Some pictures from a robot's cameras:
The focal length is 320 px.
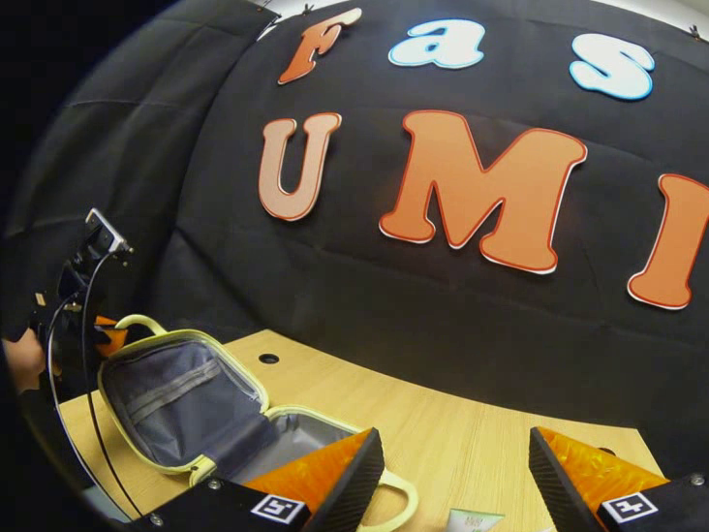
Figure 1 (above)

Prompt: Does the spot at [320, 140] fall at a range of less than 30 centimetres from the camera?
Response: No

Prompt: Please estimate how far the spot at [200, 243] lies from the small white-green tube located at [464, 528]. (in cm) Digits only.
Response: 105.8

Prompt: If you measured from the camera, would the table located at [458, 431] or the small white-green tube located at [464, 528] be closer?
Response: small white-green tube

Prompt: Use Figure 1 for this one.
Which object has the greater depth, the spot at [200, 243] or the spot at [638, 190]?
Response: spot at [200, 243]

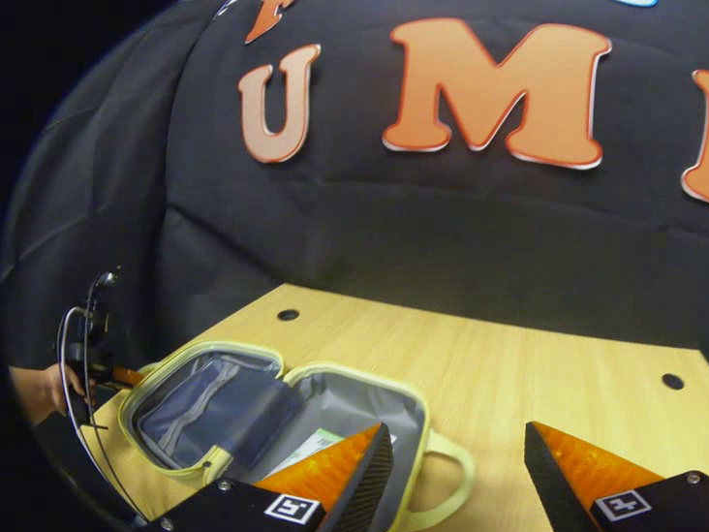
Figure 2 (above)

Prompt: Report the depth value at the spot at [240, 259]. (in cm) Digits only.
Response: 89.3

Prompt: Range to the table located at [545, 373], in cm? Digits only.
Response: 42.9

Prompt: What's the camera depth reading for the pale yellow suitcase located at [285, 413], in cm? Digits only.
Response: 38.2

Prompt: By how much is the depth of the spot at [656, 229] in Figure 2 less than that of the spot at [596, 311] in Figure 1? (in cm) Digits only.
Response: 11.9

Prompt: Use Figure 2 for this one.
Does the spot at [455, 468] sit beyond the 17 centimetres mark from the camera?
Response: Yes

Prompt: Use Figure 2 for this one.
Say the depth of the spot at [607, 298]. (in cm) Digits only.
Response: 42.4

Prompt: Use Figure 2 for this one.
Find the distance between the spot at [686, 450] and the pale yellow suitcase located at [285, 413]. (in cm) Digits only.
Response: 60.5

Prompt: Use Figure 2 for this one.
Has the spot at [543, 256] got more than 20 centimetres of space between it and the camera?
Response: Yes

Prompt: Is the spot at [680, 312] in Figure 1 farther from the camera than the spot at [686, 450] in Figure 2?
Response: Yes

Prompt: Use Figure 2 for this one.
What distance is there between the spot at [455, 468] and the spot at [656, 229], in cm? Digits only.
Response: 52.0

